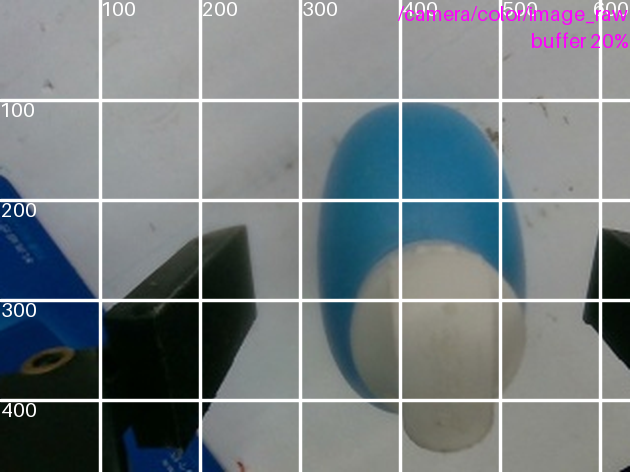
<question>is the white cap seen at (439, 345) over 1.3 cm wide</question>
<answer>yes</answer>
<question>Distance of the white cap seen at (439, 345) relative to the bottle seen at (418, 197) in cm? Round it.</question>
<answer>I'd say 4 cm.</answer>
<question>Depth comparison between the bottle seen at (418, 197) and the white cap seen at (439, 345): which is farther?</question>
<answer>The bottle is the farther one.</answer>
